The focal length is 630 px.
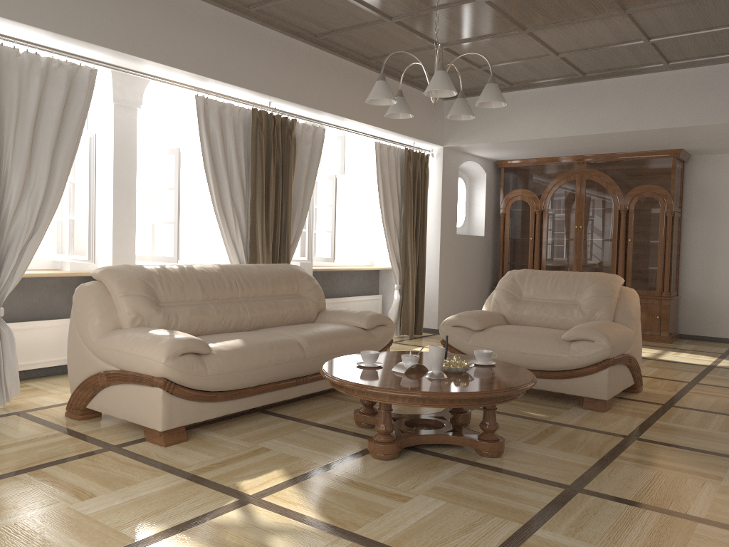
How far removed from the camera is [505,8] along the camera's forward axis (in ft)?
15.9

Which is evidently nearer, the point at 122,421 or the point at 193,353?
the point at 193,353

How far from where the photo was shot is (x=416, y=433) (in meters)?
3.29

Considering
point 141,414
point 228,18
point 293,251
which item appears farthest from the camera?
point 293,251

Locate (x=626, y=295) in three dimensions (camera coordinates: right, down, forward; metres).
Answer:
(1.99, 0.17, 4.81)

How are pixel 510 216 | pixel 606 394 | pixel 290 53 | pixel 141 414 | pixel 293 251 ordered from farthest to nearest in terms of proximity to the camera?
1. pixel 510 216
2. pixel 293 251
3. pixel 290 53
4. pixel 606 394
5. pixel 141 414

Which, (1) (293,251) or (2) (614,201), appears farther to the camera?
(2) (614,201)

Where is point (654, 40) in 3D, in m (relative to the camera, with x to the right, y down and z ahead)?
(2.49, -1.99, 5.42)

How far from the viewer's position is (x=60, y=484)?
2690 millimetres

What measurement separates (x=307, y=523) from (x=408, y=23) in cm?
418

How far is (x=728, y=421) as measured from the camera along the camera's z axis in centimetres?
403

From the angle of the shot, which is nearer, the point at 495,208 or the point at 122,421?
the point at 122,421

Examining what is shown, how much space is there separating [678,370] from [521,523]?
160 inches

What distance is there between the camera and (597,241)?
804 cm

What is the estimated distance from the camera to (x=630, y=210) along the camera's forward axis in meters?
7.79

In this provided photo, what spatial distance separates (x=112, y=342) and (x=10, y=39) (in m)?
1.97

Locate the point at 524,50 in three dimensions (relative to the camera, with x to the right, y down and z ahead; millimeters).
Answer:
(1474, -2058, 5822)

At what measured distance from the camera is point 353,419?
3695mm

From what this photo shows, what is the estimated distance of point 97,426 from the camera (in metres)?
3.55

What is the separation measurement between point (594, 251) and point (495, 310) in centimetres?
347

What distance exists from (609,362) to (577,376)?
24 cm

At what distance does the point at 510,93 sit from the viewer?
717 cm

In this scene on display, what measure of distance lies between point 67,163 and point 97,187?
0.98m
